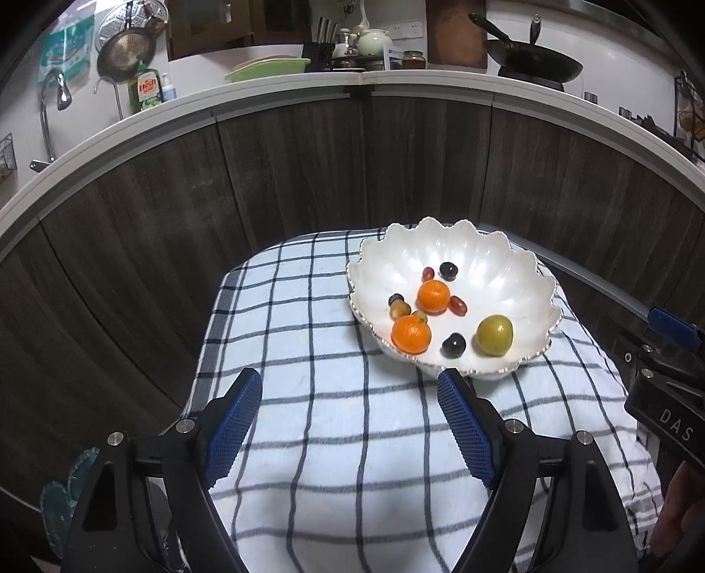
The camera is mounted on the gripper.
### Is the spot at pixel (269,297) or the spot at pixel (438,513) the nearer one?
the spot at pixel (438,513)

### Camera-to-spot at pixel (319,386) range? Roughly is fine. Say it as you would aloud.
twenty-nine centimetres

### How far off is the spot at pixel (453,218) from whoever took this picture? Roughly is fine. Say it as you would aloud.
sixty-nine centimetres

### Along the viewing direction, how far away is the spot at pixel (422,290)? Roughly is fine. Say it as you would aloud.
thirty-five centimetres

